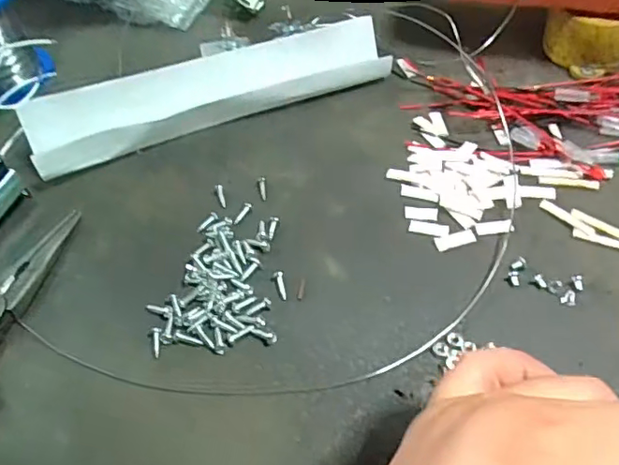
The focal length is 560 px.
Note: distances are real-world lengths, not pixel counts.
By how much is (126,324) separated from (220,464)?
0.273ft

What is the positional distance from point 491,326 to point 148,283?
0.557 ft

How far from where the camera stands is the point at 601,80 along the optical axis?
13.86 inches

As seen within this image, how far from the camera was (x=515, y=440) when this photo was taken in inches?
4.70

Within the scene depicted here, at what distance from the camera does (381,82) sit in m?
0.376

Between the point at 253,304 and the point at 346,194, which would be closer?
the point at 253,304

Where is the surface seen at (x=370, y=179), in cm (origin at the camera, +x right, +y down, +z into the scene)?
(3.5, -3.0, 32.1)

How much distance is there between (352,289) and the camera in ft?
0.902

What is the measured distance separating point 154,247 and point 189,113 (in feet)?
0.322

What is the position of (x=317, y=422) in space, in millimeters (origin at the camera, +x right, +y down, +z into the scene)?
(4, 81, 237)

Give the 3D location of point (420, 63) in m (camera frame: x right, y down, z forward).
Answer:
(0.079, -0.119, 0.393)

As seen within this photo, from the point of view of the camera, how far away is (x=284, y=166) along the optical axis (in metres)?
0.333

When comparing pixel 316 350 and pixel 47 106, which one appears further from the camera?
pixel 47 106

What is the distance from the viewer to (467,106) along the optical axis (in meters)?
0.350

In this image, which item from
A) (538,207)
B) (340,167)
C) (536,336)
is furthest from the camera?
(340,167)

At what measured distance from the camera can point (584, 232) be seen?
0.939ft

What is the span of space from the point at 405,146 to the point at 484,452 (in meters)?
0.235

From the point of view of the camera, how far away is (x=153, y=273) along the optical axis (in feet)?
0.952

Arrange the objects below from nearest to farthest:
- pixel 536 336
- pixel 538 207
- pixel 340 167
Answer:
pixel 536 336 < pixel 538 207 < pixel 340 167

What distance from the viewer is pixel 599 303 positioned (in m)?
0.259

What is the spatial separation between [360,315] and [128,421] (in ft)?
0.372

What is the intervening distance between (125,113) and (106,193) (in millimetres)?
50

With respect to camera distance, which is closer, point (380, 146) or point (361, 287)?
point (361, 287)
